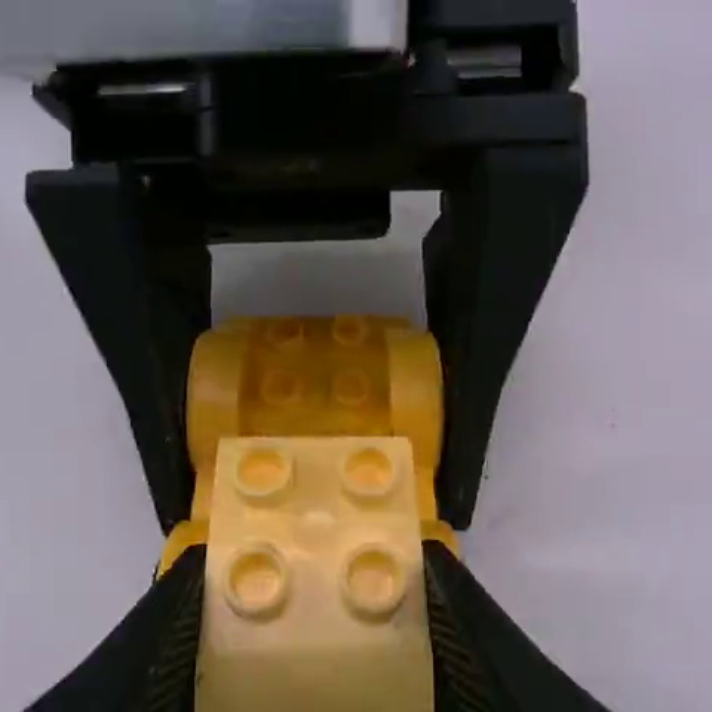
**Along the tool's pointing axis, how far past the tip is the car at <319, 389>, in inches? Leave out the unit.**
1.6

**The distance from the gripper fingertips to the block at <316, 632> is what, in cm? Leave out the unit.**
1.5

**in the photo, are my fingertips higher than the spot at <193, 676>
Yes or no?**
Yes.

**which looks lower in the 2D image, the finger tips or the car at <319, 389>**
The finger tips.

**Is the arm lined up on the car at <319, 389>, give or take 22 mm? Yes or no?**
Yes.

